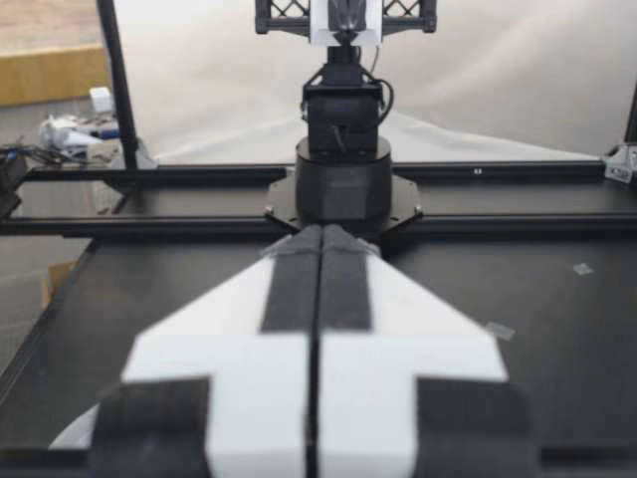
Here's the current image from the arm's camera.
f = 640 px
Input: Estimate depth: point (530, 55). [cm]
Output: Looks like 97.9 cm.
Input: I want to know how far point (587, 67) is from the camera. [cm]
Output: 94.7 cm from the camera.
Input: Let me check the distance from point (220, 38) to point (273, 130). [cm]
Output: I get 18.1 cm.
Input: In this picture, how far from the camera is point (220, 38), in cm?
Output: About 95.5 cm.
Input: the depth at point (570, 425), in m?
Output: It's 0.510 m away.
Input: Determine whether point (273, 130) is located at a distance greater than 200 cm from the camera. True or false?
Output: false
